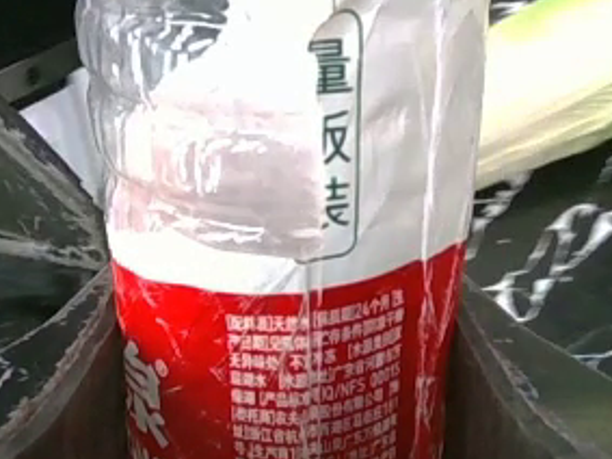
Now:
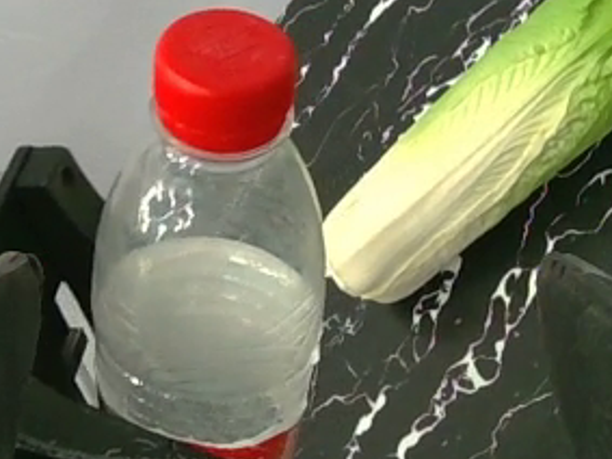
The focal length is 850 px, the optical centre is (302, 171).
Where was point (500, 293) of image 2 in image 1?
[559, 226]
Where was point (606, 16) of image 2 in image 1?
out of view
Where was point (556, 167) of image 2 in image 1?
out of view
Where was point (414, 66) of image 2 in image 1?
out of view
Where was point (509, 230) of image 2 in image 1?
[593, 160]
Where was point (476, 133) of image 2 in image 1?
[596, 48]
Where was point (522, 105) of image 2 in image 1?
out of view
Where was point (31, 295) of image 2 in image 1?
on the gripper
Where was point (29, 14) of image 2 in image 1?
out of view
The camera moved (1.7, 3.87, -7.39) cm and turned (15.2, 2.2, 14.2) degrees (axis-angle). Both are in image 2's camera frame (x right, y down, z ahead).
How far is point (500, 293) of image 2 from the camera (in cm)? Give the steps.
Same point in image 1: (559, 226)
Lens distortion: small
Without the rotation = (559, 226) rotated by (-15.2, -2.2, -14.2) degrees = (569, 393)
Disparity in y = 393 − 293 = 100 px
Pixels from centre = 393 − 171 = 222 px
Depth = (focal length × move down − pixels from centre × move ahead) / disparity = (850 × 3.87 − 222 × (-7.39)) / 100 = (3289.5 − (-1640.58)) / 100 = 4930.08 / 100 = 49.3 cm
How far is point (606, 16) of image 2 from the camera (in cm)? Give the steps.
Same point in image 1: out of view, so can't triangulate
Estimated depth ≈ 44.7 cm
